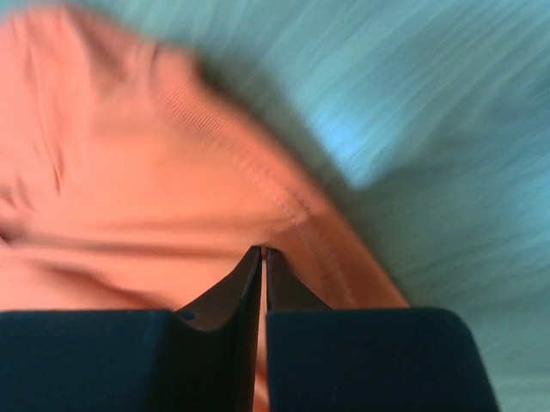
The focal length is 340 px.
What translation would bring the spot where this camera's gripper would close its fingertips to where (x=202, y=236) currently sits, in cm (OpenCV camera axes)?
(-2.9, -0.6, 1.1)

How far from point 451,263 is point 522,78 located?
0.060m

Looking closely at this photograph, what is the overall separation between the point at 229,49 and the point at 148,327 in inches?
4.71

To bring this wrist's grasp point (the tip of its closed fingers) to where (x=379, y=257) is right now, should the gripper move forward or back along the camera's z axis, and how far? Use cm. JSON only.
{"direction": "back", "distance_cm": 2.2}

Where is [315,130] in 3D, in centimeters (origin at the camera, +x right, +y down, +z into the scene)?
(1.4, -2.8, 12.3)

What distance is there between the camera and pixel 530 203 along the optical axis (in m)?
0.098

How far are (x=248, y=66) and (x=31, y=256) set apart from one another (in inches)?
8.11

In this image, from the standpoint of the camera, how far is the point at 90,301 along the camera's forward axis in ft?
0.699

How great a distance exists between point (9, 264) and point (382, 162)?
0.874 ft

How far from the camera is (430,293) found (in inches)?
4.80

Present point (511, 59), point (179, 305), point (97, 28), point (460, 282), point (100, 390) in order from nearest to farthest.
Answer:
1. point (100, 390)
2. point (511, 59)
3. point (460, 282)
4. point (97, 28)
5. point (179, 305)

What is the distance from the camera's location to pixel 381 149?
114mm

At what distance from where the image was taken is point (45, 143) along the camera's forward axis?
19.4 centimetres

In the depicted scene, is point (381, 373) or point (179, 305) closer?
point (381, 373)

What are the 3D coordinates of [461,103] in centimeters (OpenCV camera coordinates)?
(5.4, -3.1, 9.8)

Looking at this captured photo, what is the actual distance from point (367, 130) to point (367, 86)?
0.047 feet

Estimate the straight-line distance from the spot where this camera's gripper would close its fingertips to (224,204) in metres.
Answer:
0.027

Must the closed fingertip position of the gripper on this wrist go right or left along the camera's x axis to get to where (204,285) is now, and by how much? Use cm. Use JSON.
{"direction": "left", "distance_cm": 3.1}

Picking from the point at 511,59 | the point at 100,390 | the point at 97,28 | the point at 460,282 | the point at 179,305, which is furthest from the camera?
the point at 179,305

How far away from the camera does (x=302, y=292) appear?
9.3 centimetres

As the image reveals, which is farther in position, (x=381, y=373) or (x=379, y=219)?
(x=379, y=219)

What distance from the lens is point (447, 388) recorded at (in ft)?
0.096

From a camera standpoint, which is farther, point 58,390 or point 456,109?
point 456,109

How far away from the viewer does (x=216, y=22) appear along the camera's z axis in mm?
128

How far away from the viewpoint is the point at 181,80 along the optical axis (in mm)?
137

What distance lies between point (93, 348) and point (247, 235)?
0.385ft

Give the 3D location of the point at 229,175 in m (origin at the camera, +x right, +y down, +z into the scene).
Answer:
(-0.020, -0.014, 0.144)
